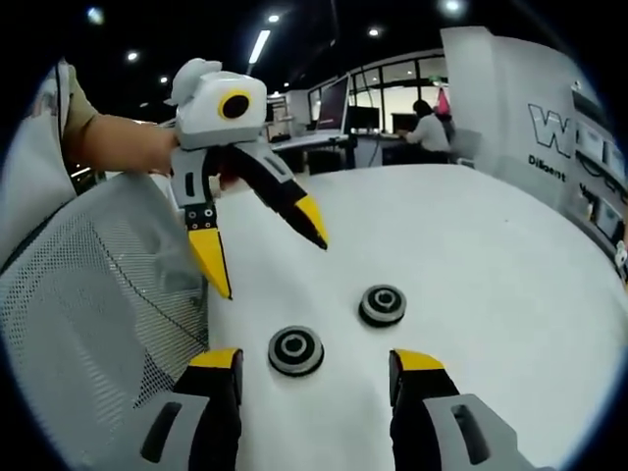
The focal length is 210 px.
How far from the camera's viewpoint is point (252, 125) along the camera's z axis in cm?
15.0

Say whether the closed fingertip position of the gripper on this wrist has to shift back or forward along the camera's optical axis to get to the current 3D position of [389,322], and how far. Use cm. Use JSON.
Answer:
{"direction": "forward", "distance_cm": 4.0}

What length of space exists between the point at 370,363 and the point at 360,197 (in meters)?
0.36

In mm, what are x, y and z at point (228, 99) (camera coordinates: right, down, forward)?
(-67, -113, 117)

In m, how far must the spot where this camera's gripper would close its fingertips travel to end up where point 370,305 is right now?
0.07

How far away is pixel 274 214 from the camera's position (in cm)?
39.4

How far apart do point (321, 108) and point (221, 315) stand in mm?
949

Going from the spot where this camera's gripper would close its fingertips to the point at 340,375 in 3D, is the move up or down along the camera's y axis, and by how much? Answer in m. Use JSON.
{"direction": "down", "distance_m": 0.037}

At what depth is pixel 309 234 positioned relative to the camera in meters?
0.17

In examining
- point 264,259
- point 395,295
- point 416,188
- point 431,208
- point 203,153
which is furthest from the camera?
point 416,188

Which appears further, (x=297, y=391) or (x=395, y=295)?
(x=395, y=295)

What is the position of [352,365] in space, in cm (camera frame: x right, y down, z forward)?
(2.9, 9.3, 14.6)

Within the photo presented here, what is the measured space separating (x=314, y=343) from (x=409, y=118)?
358.2cm

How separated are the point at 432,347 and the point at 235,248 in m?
0.29

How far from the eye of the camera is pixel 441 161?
1.69 m

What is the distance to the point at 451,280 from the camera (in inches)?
8.35

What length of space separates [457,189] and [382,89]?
3914 millimetres

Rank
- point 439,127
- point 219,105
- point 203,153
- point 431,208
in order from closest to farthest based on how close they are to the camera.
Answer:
point 219,105 < point 203,153 < point 431,208 < point 439,127

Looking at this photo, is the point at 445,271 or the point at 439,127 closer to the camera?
the point at 445,271

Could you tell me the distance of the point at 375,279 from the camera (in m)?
0.23

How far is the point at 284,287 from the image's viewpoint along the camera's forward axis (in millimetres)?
226

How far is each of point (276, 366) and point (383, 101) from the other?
438.8 centimetres

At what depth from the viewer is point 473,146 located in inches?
59.93

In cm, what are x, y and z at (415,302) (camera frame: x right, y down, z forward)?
(10.2, 5.6, 19.3)

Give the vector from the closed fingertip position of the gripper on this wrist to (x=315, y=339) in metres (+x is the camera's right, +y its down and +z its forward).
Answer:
(-0.005, 0.008, 0.025)

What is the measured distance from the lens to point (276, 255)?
0.918 ft

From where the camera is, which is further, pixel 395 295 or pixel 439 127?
pixel 439 127
